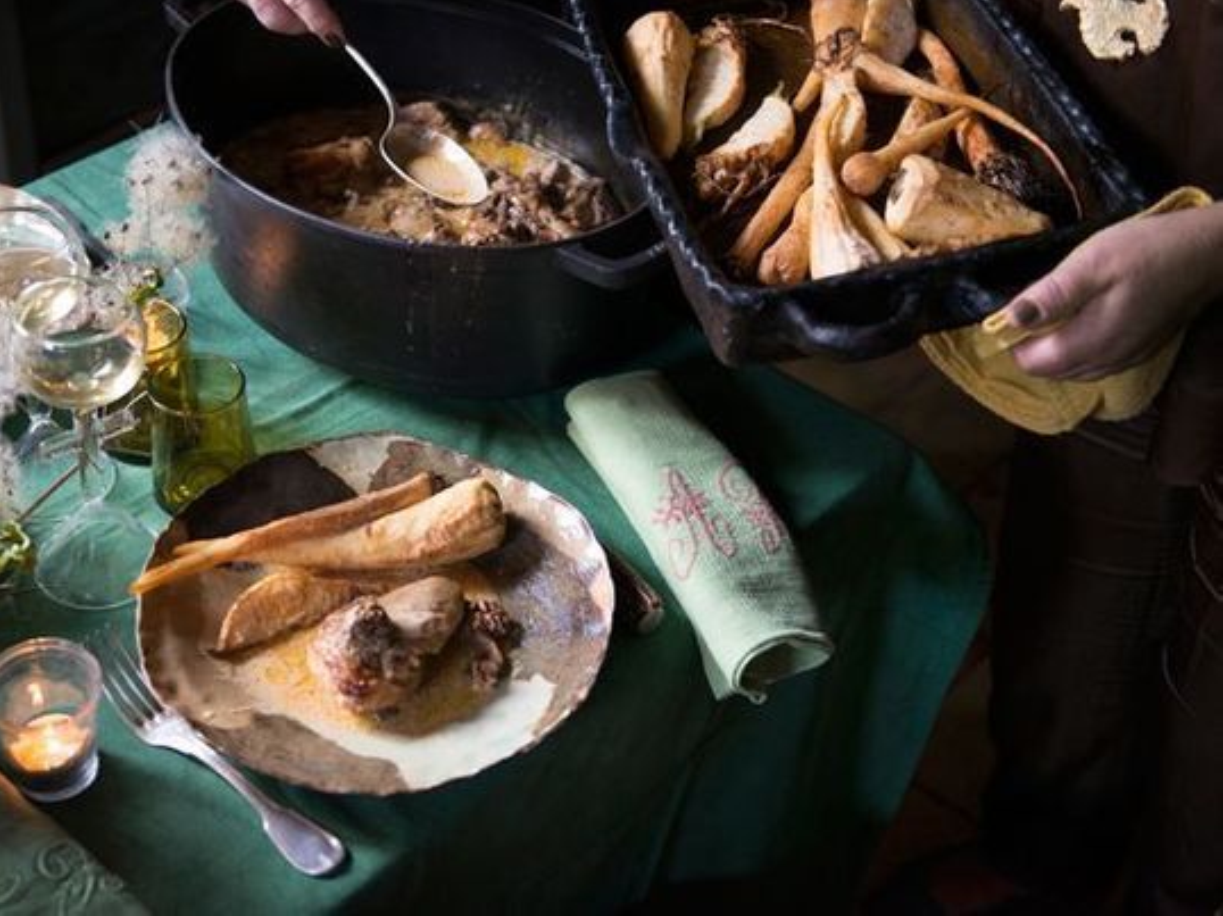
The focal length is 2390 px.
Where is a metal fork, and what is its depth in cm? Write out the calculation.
Position in the image: (194, 744)
Opposite edges: (94, 646), (333, 869)
Size in the image = √((333 - 94)² + (869 - 646)²) = 327 px
True size ≈ 17.5 cm
Depth = focal length × true size / size in the image = 2390 × 17.5 / 327 = 127.9 cm
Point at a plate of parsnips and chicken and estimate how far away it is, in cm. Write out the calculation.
Position in the image: (373, 614)
Opposite edges: (142, 619), (610, 610)
Size in the image = √((610 - 142)² + (619 - 610)²) = 468 px
True size ≈ 25.8 cm
Depth = focal length × true size / size in the image = 2390 × 25.8 / 468 = 131.8 cm
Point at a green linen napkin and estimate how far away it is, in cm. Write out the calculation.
Position in the image: (703, 533)
Opposite edges: (605, 378), (792, 673)
Size in the image = √((792 - 605)² + (673 - 378)²) = 349 px
True size ≈ 20.4 cm
Depth = focal length × true size / size in the image = 2390 × 20.4 / 349 = 139.7 cm
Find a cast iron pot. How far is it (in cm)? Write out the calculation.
Position in the image: (394, 276)
Opposite edges: (167, 7), (626, 353)
Size in the image = √((626 - 167)² + (353 - 7)²) = 575 px
True size ≈ 35.6 cm
Depth = focal length × true size / size in the image = 2390 × 35.6 / 575 = 148.0 cm
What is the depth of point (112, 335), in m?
1.324
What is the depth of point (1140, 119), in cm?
147.3
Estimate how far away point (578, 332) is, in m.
1.467
